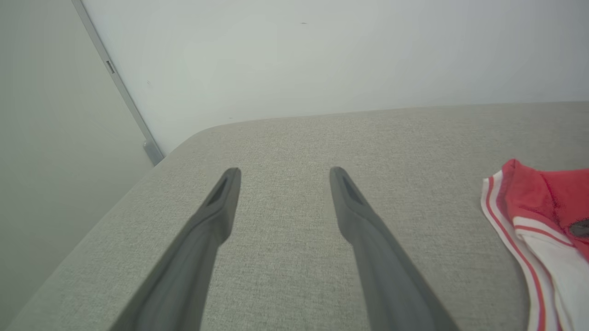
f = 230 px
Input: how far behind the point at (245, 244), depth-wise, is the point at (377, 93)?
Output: roughly 382 millimetres
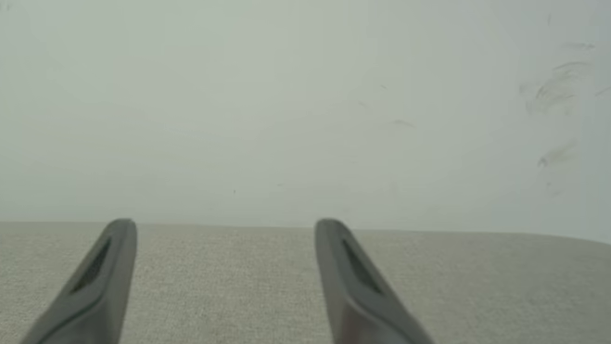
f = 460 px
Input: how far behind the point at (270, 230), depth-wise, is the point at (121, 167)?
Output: roughly 160 millimetres
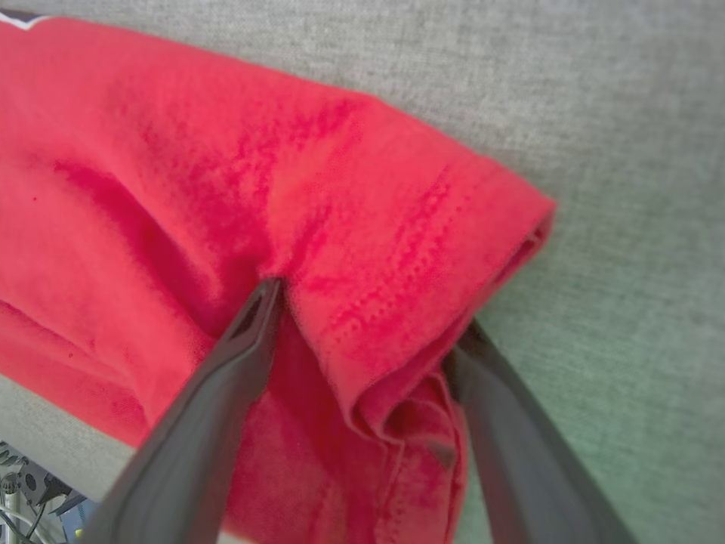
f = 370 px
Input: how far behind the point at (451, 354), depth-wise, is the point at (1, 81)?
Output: roughly 26 millimetres
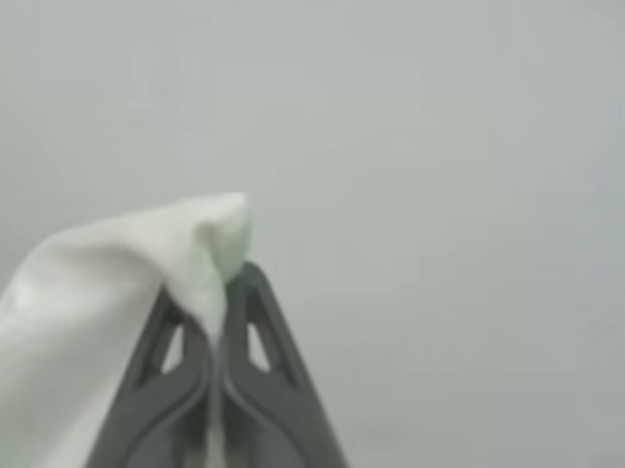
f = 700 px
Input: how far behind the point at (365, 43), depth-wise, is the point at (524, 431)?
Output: roughly 75 millimetres
